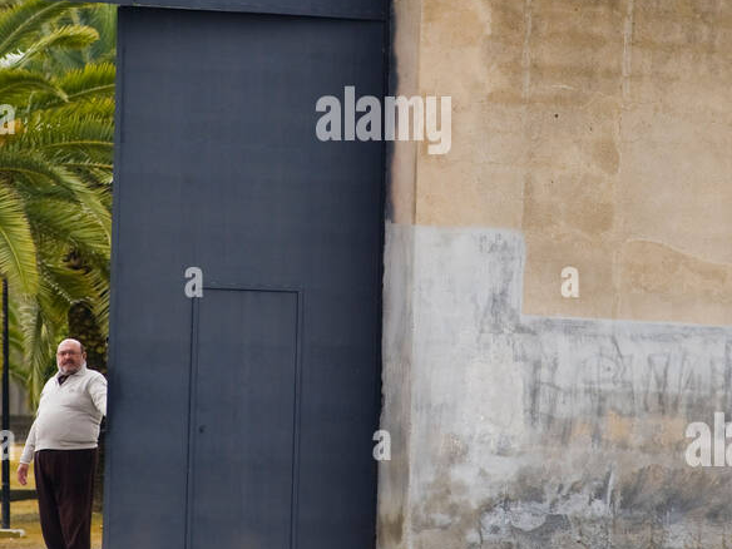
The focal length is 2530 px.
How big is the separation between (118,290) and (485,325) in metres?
2.24

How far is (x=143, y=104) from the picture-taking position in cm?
1553

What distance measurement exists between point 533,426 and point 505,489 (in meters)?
0.42

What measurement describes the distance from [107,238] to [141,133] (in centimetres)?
932

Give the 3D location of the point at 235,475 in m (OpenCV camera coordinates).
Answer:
(-0.80, 1.23, 15.54)

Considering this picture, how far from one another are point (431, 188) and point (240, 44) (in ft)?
4.97

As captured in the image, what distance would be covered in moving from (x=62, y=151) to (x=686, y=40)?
1056 cm

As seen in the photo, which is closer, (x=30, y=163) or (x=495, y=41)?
(x=495, y=41)

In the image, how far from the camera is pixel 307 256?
15.7 metres

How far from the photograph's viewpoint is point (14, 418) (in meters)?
51.7

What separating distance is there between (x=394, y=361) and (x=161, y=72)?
7.48 feet

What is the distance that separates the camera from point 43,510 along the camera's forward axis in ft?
51.2

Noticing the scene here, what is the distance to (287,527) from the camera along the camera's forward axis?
15.6 meters

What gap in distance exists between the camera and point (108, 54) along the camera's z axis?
29571 mm

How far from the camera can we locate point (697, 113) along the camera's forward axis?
15.8 metres

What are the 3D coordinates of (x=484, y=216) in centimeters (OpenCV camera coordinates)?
(72, -35, 1540)

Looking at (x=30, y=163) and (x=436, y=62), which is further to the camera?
(x=30, y=163)

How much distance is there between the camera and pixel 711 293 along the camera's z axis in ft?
51.9

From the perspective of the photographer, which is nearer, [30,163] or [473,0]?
[473,0]

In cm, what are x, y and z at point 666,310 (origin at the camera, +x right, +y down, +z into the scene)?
(186, 22, 1571)

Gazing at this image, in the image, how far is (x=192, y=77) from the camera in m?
15.5
